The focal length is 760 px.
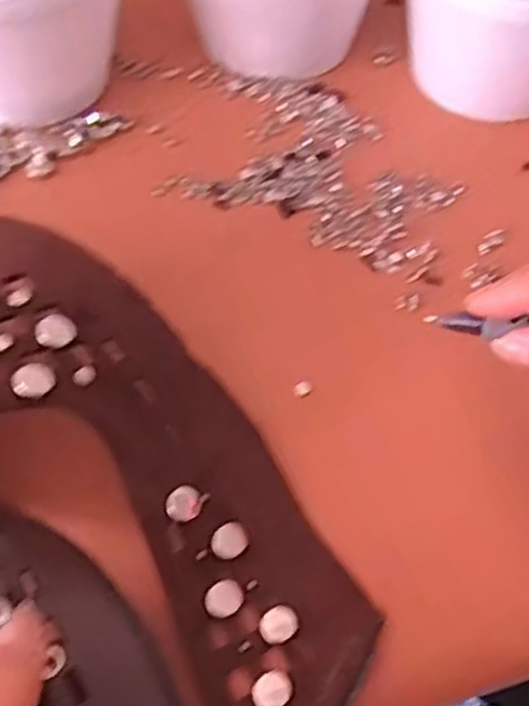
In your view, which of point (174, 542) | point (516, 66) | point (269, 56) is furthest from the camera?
point (269, 56)

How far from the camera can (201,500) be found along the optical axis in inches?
10.59

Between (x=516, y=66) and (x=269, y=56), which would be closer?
(x=516, y=66)

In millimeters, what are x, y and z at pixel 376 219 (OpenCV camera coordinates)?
(55, -65, 380)

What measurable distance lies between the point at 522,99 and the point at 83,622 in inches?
13.38

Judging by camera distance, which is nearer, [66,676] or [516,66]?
[66,676]

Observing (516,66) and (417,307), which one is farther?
(516,66)

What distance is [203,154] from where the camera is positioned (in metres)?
0.402

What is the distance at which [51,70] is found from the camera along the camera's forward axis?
1.237 feet

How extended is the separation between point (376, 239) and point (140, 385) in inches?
5.93

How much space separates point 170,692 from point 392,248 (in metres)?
0.229

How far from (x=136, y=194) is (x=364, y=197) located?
0.369 feet

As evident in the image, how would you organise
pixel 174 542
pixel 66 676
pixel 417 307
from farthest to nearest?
pixel 417 307 → pixel 174 542 → pixel 66 676

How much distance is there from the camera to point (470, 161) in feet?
1.332

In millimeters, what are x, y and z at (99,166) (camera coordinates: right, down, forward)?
(-82, -92, 392)

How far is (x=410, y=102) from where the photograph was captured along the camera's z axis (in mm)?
436

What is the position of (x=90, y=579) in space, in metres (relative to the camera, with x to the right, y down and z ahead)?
(-0.057, 0.074, 0.247)

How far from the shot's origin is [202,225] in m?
0.374

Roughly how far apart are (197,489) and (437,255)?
173mm

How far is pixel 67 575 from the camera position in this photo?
0.802 ft

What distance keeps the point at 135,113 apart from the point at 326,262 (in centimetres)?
14.1

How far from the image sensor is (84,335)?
27.8cm

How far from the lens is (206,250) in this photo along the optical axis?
364 mm
